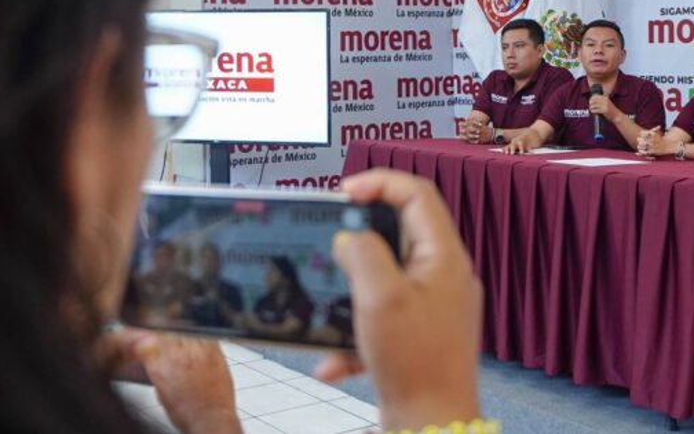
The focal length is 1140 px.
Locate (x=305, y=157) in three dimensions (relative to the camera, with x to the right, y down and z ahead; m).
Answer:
(-0.23, -0.33, 6.32)

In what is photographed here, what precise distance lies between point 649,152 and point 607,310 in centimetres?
72

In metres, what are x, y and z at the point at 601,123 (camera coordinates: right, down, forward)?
(1.05, -0.39, 4.64)

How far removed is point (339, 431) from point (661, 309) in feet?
3.67

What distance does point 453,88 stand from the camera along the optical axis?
6783 mm

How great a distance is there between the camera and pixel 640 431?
2.96 meters

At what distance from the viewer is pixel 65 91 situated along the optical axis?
0.40 m

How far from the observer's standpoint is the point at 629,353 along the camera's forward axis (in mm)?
3118

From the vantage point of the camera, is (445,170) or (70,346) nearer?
(70,346)

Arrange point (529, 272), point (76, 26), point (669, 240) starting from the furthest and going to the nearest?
point (529, 272) → point (669, 240) → point (76, 26)

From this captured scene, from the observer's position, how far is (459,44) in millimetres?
6716

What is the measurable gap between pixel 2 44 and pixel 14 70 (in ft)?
0.04

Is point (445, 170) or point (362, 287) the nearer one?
point (362, 287)

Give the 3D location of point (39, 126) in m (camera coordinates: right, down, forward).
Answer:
(-0.10, -0.03, 0.40)

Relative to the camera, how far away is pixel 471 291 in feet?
1.91

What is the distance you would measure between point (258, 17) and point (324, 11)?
1.00 feet

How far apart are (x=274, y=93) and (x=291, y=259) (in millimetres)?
4486

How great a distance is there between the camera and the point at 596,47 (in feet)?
14.9

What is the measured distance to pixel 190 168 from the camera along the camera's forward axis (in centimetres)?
617

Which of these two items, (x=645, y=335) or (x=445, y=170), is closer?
(x=645, y=335)

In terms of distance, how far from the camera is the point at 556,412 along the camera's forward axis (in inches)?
124

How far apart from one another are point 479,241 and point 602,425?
2.78 feet

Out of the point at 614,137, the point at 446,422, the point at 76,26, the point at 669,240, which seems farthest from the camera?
the point at 614,137
